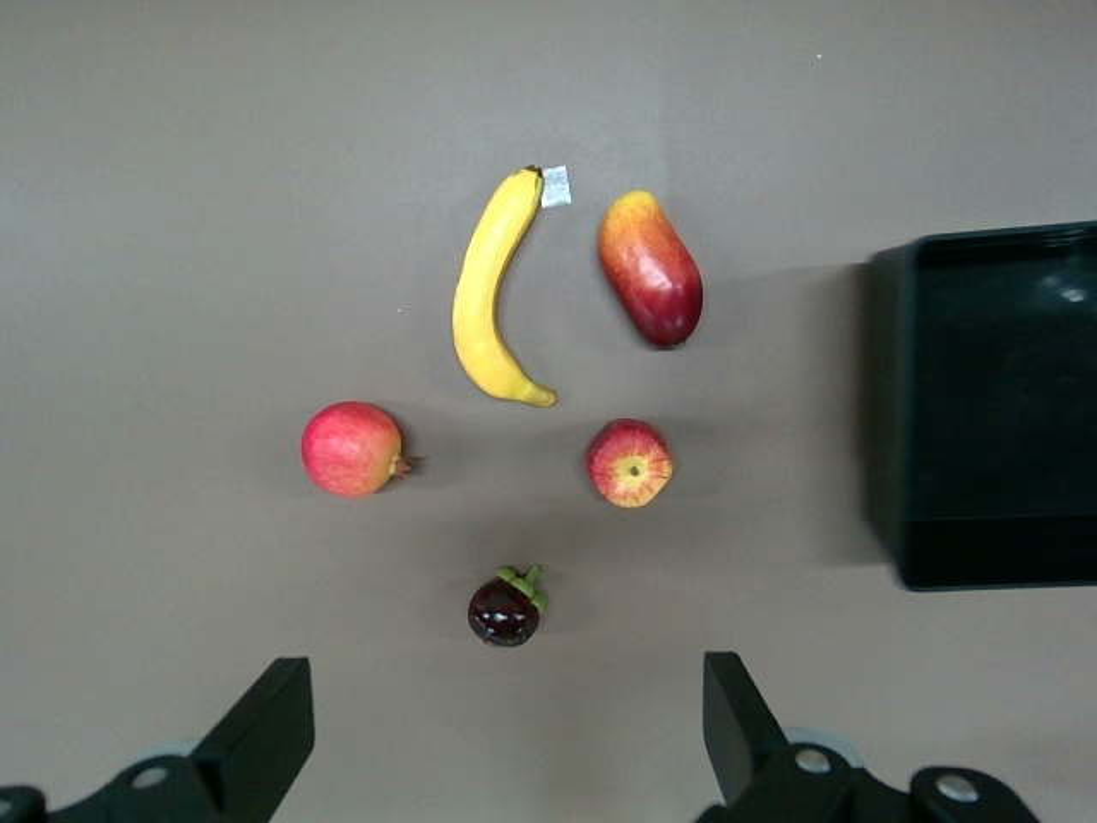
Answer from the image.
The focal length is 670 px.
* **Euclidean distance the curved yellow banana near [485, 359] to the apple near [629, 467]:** 142 millimeters
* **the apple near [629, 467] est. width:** 65 millimeters
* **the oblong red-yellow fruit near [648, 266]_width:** 62 millimeters
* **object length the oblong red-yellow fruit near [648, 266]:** 114 millimeters
